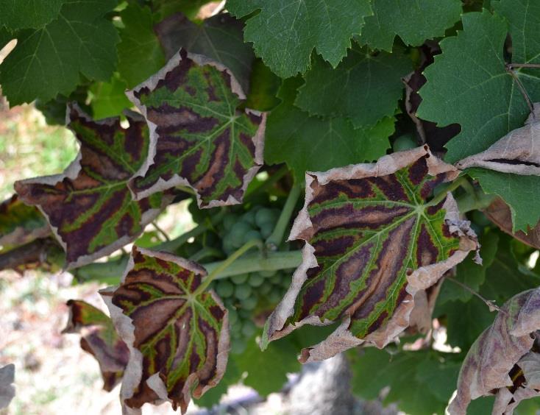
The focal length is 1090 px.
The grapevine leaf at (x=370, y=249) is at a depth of 59.8 cm.
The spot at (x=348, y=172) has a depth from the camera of 57.6 cm.
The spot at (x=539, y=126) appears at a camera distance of 57.6 cm.
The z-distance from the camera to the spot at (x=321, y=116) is 66.6 cm.
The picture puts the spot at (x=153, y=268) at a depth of 63.9 cm.
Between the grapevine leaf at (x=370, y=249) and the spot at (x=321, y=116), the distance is 10.6 cm.
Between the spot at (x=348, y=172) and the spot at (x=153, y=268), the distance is 13.8 cm.
